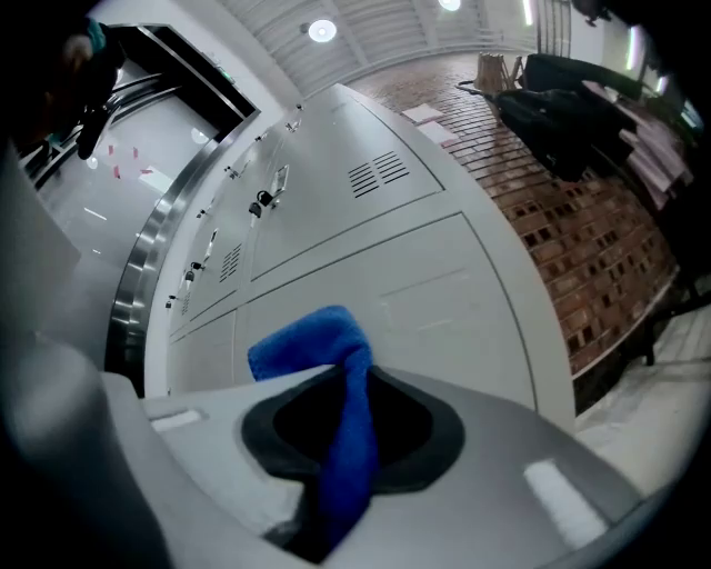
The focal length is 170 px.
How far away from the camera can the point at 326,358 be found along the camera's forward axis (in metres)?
0.11

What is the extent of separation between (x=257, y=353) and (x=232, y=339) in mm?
127

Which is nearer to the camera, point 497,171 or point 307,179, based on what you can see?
point 307,179

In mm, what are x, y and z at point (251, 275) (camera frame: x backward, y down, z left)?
(-220, -12, 152)

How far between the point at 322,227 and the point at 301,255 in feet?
0.13

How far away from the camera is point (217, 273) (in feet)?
0.95

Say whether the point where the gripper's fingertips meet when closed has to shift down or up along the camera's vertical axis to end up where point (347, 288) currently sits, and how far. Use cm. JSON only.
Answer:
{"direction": "up", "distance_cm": 4.9}

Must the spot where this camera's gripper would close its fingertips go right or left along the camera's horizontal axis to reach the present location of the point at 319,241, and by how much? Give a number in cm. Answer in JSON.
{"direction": "left", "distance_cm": 3.4}

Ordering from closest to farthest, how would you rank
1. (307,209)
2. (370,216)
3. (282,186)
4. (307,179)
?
1. (370,216)
2. (307,209)
3. (307,179)
4. (282,186)

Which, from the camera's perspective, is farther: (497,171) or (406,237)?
(497,171)

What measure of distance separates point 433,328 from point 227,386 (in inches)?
10.34

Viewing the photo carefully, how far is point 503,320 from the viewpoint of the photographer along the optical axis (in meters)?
0.09

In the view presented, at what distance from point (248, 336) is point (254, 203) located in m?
0.20

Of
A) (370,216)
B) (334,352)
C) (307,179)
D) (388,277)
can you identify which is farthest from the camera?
(307,179)

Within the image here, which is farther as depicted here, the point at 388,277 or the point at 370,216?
the point at 370,216

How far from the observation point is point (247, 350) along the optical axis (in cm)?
17.5

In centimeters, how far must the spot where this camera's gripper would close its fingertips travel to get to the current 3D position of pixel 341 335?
1.9

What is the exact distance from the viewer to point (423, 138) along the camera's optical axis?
171 millimetres

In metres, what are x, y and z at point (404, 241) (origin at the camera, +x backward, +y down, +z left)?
(-0.135, -0.035, -0.040)

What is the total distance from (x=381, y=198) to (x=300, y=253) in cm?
10.8

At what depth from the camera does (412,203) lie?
0.14 m

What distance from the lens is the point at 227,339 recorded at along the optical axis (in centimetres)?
20.2

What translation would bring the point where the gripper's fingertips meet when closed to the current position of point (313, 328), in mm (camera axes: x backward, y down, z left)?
(-8, -21, 23)

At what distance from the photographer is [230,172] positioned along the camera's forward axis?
2.486ft

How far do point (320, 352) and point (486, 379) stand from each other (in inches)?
4.36

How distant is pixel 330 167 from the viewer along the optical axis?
0.23 meters

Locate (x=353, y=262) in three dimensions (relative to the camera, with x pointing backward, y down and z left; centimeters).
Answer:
(-15.0, -1.8, 0.3)
